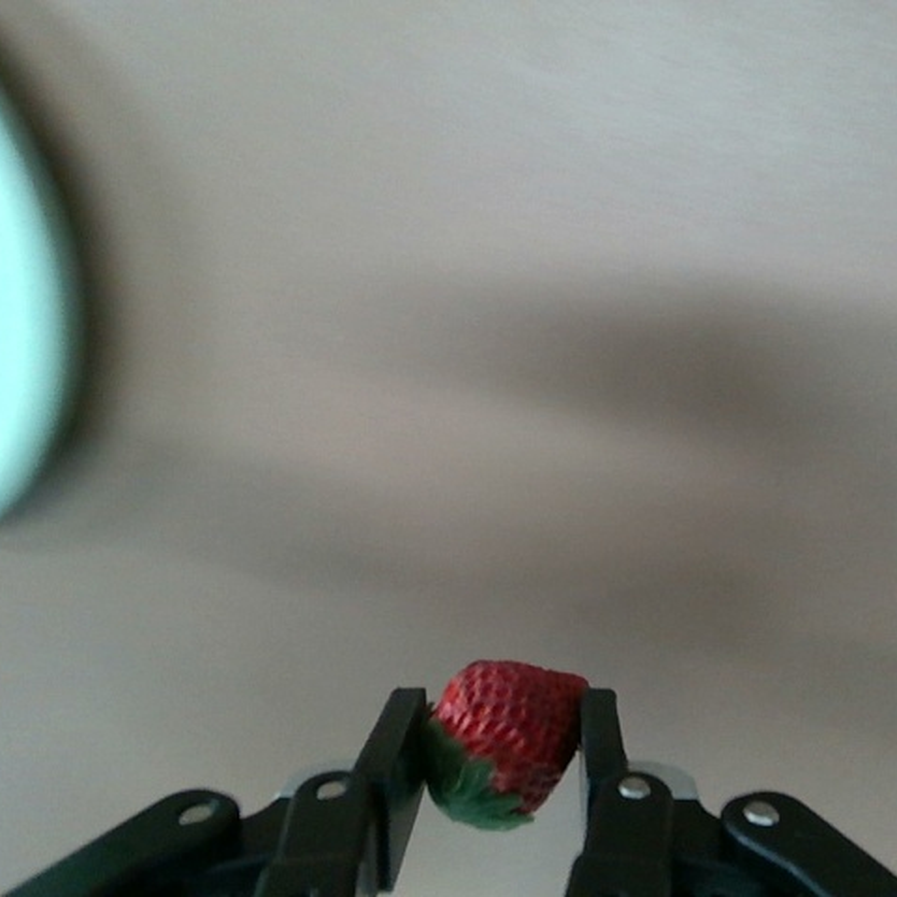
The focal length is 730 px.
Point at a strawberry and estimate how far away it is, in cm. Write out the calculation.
Position in the image: (499, 729)
Opposite edges: (481, 826), (517, 662)
Apparent span = √((517 - 481)² + (826 - 662)²) = 168 px
Physical span ≈ 3.2 cm
Distance from the camera = focal length × physical span / apparent span = 730 × 3.2 / 168 = 13.9 cm
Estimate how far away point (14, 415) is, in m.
0.237
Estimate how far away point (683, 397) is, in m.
0.202
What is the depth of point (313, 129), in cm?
19.9
